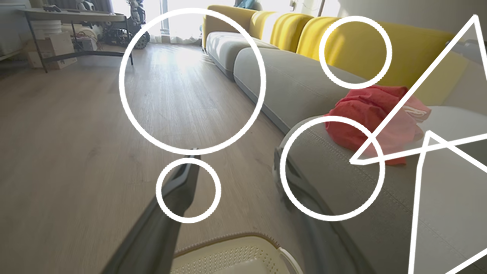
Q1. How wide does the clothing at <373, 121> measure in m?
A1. Probably around 0.219 metres.

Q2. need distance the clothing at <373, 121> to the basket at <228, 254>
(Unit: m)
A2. Best guess: 0.449 metres.

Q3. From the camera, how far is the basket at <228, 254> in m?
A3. That's 0.426 metres.

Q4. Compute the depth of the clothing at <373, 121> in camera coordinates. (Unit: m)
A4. I'd estimate 0.410 metres.

